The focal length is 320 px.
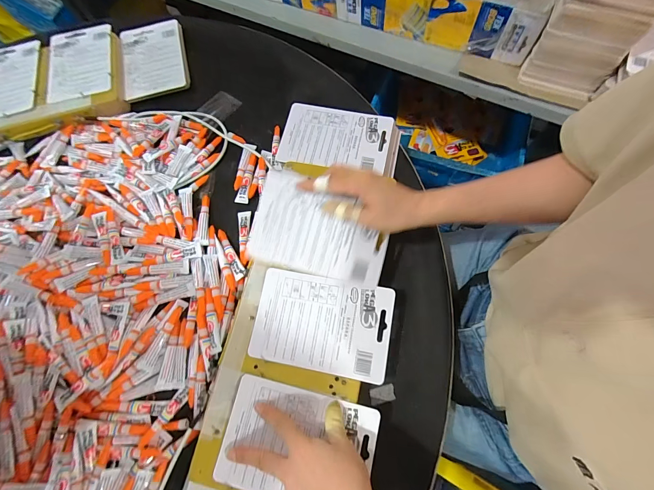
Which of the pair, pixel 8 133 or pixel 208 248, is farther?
pixel 8 133

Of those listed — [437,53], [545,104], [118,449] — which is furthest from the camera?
[437,53]

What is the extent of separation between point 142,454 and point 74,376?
13.5 cm

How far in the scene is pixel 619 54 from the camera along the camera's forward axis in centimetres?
44.7

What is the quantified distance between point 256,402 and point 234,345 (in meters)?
0.071

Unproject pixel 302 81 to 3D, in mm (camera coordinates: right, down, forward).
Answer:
(-46, -310, 605)

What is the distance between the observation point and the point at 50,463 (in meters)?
0.390

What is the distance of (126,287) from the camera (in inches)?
17.49

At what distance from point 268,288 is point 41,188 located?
16.89 inches

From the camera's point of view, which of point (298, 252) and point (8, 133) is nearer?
point (298, 252)

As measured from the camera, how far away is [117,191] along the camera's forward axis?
500mm

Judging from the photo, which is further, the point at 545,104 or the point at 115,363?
the point at 545,104

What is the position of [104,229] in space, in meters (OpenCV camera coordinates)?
(-0.326, -0.023, 0.470)

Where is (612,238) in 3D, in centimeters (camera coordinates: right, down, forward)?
(16.9, -0.4, 18.9)

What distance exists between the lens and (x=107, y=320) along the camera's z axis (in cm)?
44.2

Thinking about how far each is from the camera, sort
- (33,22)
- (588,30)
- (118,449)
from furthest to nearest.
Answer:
1. (33,22)
2. (588,30)
3. (118,449)

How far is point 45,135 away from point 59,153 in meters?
0.052

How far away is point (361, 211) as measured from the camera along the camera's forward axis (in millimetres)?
357

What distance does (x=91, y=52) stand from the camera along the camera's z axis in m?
0.604

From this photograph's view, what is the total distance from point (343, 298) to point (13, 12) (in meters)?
2.199

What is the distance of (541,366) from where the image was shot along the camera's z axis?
226 mm

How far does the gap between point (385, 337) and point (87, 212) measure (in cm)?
46.5

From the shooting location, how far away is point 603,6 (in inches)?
15.98
